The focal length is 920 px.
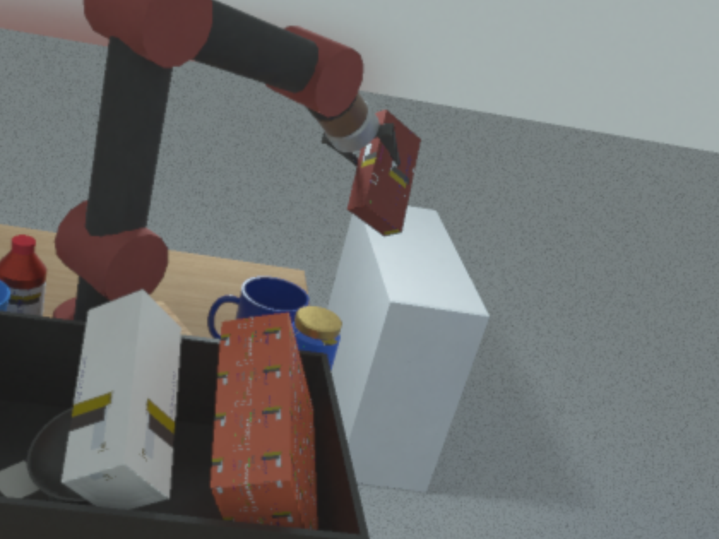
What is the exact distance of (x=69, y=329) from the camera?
1.002 meters

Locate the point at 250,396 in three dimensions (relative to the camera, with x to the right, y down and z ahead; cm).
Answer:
(-10.4, 12.1, 86.9)

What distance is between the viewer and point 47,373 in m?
1.025

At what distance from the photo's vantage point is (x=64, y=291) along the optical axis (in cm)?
127.9

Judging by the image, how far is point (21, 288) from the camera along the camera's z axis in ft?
3.632

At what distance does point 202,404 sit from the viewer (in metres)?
1.078

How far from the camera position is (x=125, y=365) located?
0.827 meters

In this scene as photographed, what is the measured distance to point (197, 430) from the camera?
107.9 centimetres

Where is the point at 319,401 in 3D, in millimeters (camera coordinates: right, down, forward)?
(-47, 150, 1050)

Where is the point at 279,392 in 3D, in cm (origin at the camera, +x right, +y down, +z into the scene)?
(-7.6, 11.7, 86.8)

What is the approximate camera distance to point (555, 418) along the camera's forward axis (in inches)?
113.36

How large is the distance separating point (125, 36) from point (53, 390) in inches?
16.21

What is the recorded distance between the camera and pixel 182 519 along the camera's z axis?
2.561ft
